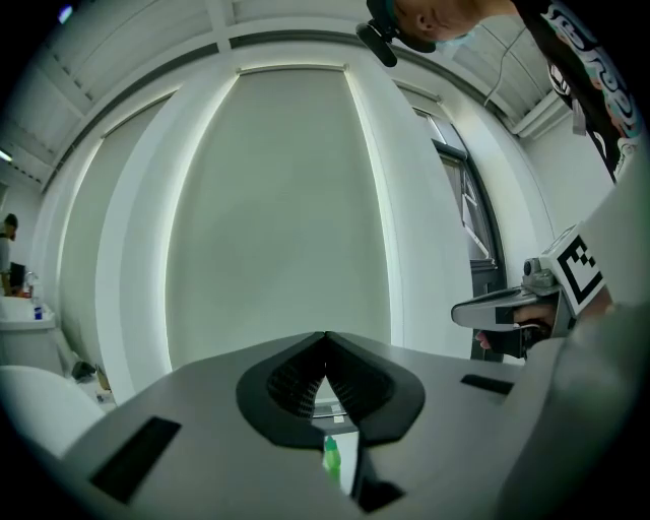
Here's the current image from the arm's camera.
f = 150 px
Of the surface at (373,145) and the surface at (386,364), the more distant from the viewpoint is the surface at (373,145).
Measured from the camera, the farther of the surface at (355,184) and the surface at (221,250) is the surface at (355,184).
Of the surface at (187,324) and the surface at (464,280), the lower depth value goes to the surface at (464,280).
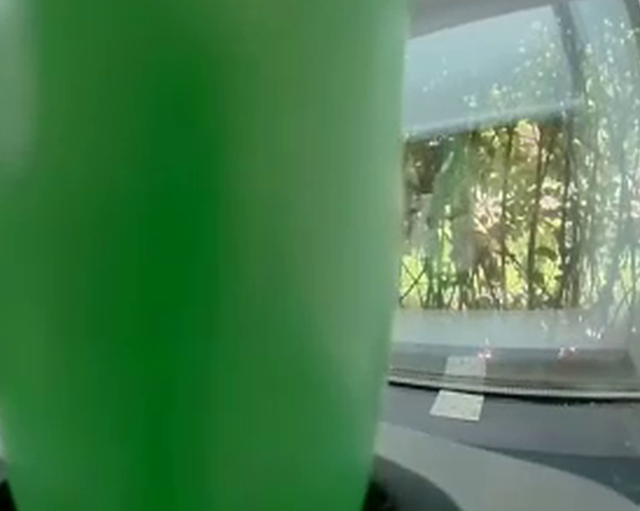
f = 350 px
Of the surface at (419,418) and the surface at (482,234), the more distant from the viewpoint is the surface at (482,234).
Measured from the camera, the farther of the surface at (449,15) and the surface at (451,264) is the surface at (451,264).
Of the surface at (435,337) and the surface at (491,106), the lower depth value goes to the surface at (491,106).
